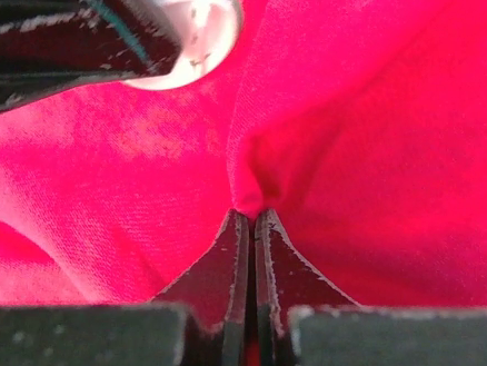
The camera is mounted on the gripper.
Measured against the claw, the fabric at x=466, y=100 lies right.
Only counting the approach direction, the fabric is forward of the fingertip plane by 0.025 metres.
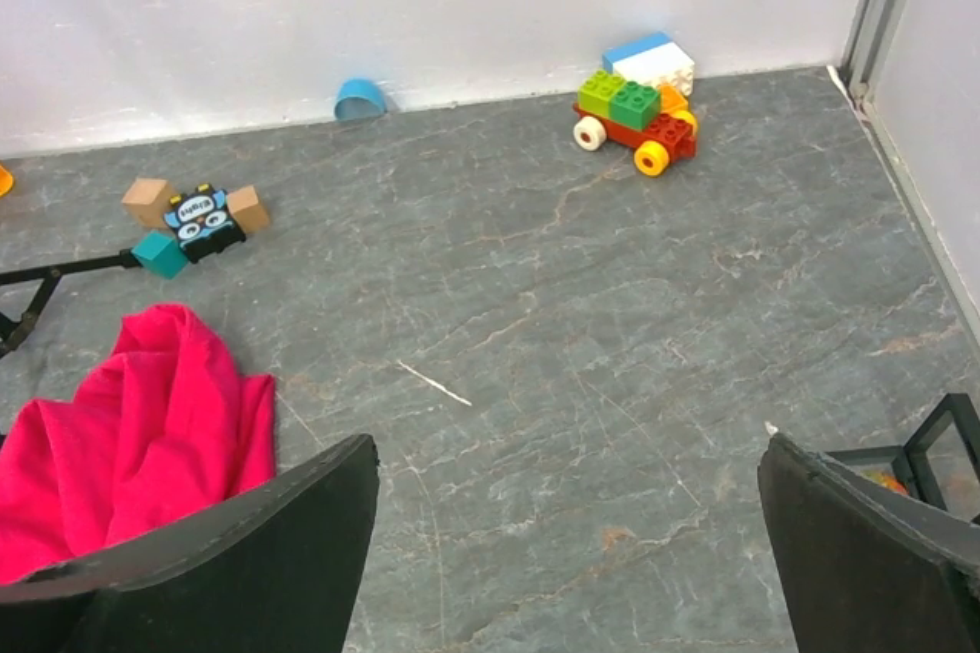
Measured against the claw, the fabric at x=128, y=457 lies left.
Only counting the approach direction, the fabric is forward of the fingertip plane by 0.137 metres.
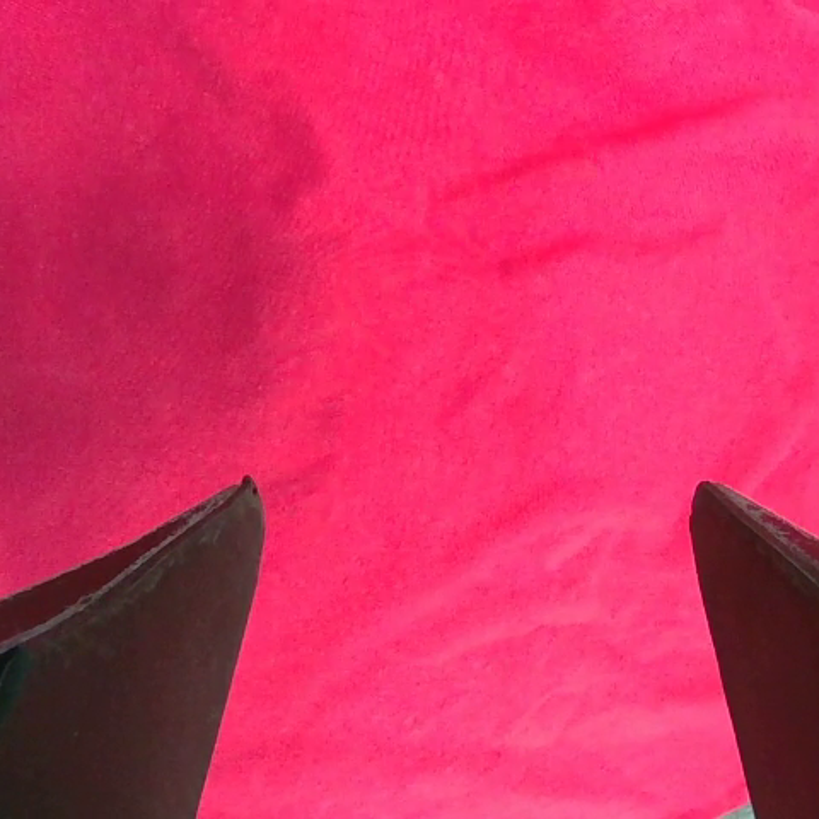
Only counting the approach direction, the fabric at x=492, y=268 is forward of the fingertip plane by 0.087 metres.
